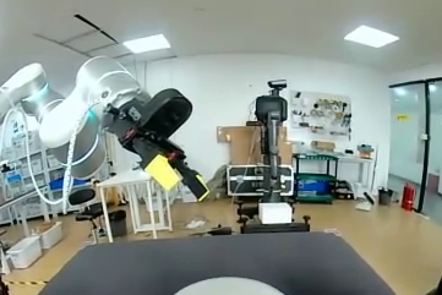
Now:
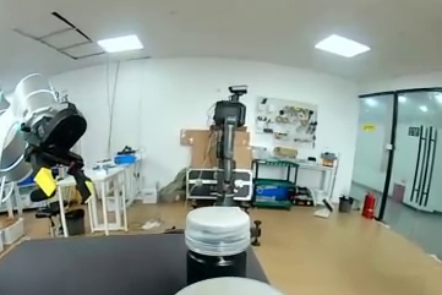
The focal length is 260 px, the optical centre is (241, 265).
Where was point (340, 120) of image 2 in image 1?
[374, 111]
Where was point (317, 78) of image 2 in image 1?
[347, 70]
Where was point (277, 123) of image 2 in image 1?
[312, 116]
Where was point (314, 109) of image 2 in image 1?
[347, 101]
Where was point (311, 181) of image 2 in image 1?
[350, 174]
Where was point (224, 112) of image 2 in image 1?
[266, 107]
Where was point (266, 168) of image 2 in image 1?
[306, 162]
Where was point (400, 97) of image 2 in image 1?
[431, 86]
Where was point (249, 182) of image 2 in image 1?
[290, 178]
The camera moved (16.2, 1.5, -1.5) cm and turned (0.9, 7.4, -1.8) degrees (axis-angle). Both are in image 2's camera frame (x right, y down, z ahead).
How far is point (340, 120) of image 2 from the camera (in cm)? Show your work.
In image 1: (374, 111)
Lens distortion: too large to triangulate
Estimated depth ≈ 397.5 cm
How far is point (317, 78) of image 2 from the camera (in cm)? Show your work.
In image 1: (347, 70)
Lens distortion: too large to triangulate
Estimated depth ≈ 355.8 cm
